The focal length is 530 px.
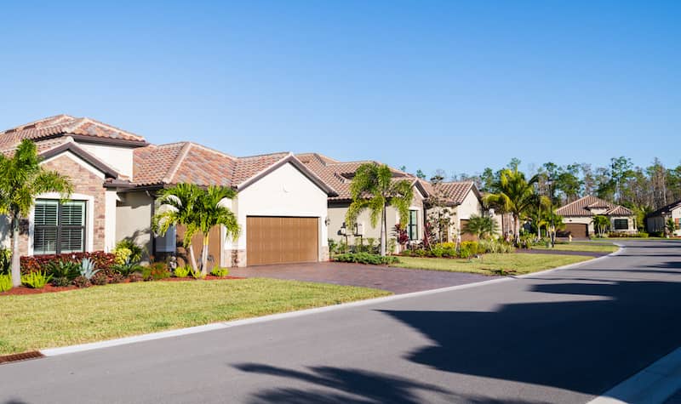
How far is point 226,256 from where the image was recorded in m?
21.8

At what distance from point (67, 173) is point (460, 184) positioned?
2903 cm

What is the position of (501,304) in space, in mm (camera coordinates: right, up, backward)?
(3735, -2385, -12258)

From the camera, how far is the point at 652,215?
7525cm

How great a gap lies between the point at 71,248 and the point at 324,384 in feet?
46.0

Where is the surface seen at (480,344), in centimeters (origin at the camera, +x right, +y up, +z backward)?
(213, -218, -805)

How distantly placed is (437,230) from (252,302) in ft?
79.3

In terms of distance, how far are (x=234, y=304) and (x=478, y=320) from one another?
5.38 meters

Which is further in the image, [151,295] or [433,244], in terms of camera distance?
[433,244]

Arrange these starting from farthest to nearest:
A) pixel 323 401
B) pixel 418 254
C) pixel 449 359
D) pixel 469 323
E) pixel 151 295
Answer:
pixel 418 254 → pixel 151 295 → pixel 469 323 → pixel 449 359 → pixel 323 401

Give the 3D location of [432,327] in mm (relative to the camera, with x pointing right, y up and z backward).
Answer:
(1640, -2257, -9484)

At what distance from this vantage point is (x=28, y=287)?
14117 mm

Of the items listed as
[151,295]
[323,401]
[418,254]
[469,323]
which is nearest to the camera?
[323,401]

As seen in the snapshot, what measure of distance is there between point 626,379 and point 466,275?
44.8 feet

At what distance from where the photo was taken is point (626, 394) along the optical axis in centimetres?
575

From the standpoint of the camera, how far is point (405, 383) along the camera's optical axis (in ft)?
20.1

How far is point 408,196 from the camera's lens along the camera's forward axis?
27.0 m

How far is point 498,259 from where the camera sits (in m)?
27.8

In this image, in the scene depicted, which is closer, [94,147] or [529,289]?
[529,289]

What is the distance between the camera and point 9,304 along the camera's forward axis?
1171 centimetres

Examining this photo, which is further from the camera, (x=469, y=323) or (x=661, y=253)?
(x=661, y=253)

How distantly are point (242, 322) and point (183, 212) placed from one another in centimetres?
811

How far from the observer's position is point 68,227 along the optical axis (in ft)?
56.1
